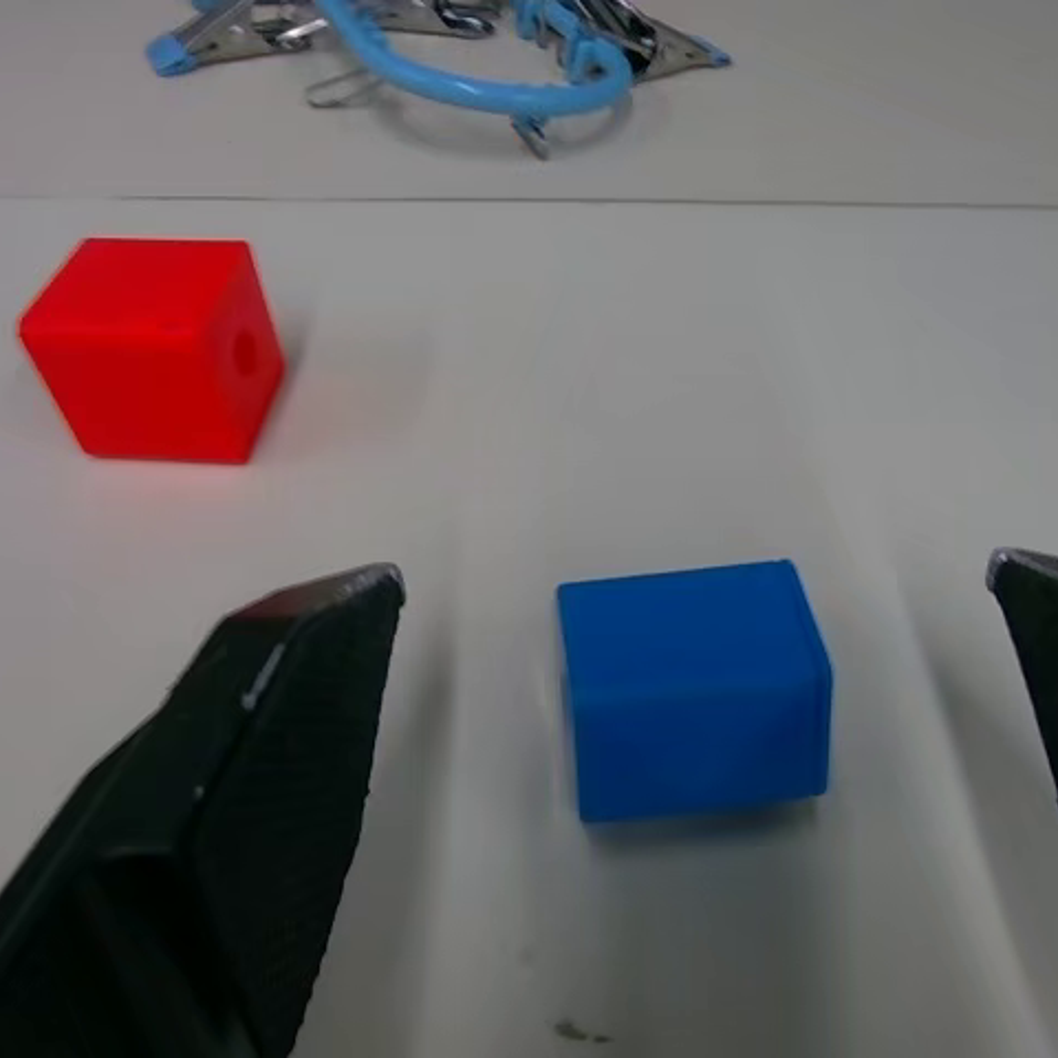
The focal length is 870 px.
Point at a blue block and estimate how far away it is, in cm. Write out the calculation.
Location: (699, 666)
Edge pixels: (570, 705), (829, 677)
Size in the image = sqrt((829 - 570)^2 + (705 - 677)^2) = 261 px
Real size: about 3.0 cm
Distance = focal length * real size / size in the image = 870 * 3.0 / 261 = 10.0 cm
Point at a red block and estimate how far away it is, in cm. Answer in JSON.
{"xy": [153, 340], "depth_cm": 13.5}
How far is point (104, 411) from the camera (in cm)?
14.5
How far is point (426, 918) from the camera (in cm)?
10.1
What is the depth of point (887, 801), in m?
0.113
